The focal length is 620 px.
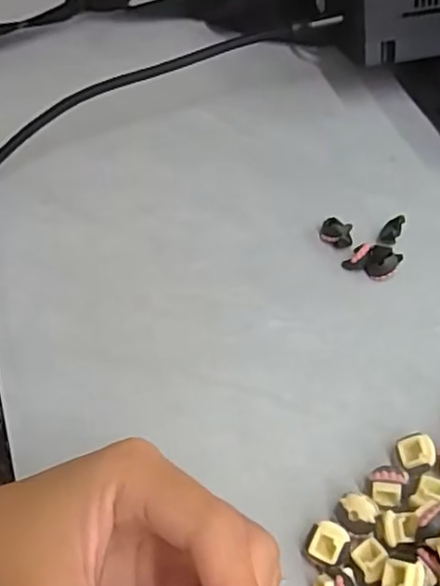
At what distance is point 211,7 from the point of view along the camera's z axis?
0.423 meters

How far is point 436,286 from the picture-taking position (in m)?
0.296

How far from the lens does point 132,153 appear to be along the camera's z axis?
0.370 meters

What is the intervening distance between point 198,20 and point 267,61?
0.198 feet

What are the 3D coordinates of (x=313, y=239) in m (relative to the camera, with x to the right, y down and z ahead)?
(0.049, -0.028, 0.319)

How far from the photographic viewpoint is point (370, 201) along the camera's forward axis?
1.079 feet

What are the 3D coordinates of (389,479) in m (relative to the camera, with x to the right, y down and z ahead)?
(0.066, 0.073, 0.231)

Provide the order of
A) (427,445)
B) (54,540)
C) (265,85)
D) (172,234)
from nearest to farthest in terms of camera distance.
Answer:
(54,540) < (427,445) < (172,234) < (265,85)

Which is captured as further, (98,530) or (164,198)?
(164,198)

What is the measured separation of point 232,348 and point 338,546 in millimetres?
103

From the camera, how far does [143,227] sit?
0.337 m

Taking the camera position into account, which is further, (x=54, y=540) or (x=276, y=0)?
(x=276, y=0)

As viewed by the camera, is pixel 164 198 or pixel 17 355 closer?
pixel 17 355

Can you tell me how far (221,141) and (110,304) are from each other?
0.396 ft

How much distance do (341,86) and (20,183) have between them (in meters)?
0.199

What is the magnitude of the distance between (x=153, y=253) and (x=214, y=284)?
0.127ft

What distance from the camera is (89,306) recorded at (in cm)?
31.0

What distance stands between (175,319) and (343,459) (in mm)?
105

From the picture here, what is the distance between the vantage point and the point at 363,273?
0.303 metres

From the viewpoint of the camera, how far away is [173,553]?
202 millimetres

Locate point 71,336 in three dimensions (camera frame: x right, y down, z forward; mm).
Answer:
(-69, 21, 301)

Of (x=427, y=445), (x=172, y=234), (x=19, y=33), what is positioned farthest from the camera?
(x=19, y=33)

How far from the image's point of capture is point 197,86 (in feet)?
1.293
